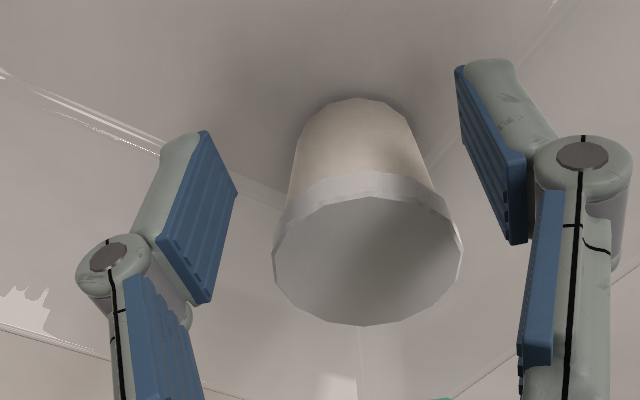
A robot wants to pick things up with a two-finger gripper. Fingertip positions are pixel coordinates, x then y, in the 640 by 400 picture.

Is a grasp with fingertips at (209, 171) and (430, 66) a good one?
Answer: No

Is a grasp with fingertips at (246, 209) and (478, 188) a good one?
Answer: Yes

